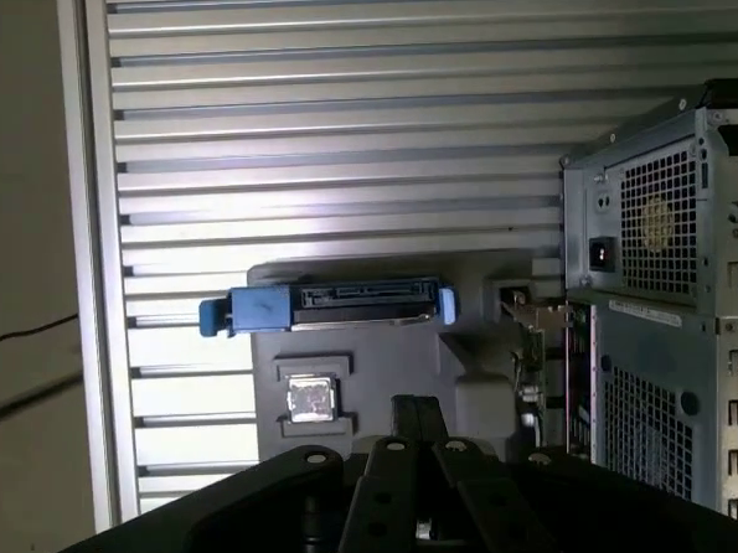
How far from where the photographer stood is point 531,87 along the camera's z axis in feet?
1.213

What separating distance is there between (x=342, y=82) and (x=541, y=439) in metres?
0.288

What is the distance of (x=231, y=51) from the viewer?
372 millimetres

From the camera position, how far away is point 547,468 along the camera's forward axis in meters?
0.109

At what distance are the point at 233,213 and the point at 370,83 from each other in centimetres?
14.4

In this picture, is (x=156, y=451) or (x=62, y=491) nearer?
(x=156, y=451)

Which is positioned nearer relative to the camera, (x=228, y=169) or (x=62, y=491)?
(x=228, y=169)

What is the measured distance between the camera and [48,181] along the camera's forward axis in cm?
118.2

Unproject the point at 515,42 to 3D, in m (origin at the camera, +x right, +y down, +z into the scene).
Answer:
(0.111, -0.178, 0.369)

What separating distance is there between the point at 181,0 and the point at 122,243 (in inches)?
7.46

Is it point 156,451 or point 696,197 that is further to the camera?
point 156,451

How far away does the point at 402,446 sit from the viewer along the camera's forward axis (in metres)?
0.120

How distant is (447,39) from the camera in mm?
369

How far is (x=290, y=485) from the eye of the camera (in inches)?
4.04

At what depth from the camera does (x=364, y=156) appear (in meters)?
0.374

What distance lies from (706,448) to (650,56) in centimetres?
29.7

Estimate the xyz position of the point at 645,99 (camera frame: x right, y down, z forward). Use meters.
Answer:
(0.213, -0.136, 0.368)

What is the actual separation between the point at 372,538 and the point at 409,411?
7.3 centimetres

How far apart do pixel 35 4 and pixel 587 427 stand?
1462 millimetres

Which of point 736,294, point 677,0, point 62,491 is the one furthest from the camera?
point 62,491

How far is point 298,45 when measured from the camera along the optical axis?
0.371 meters

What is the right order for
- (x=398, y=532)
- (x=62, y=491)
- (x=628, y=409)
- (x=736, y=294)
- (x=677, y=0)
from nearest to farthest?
(x=398, y=532) → (x=736, y=294) → (x=628, y=409) → (x=677, y=0) → (x=62, y=491)

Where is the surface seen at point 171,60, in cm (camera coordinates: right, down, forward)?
(-14.9, -16.4, 37.2)
